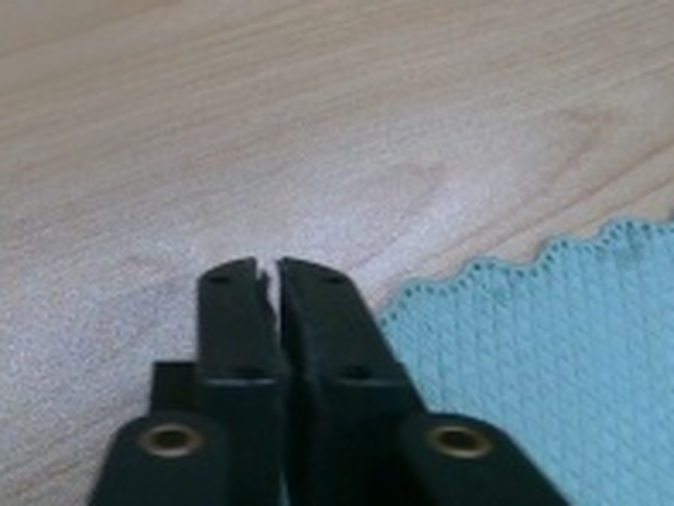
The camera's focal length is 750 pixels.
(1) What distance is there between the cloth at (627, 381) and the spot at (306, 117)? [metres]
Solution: about 0.068 metres
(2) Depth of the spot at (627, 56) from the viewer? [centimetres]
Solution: about 16.0 centimetres
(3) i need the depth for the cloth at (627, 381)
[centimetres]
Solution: about 12.8 centimetres
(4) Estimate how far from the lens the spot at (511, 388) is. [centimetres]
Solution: about 12.2 centimetres
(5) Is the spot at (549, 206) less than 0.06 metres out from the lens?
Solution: no
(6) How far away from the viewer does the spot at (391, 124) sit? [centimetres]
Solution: about 14.0 centimetres
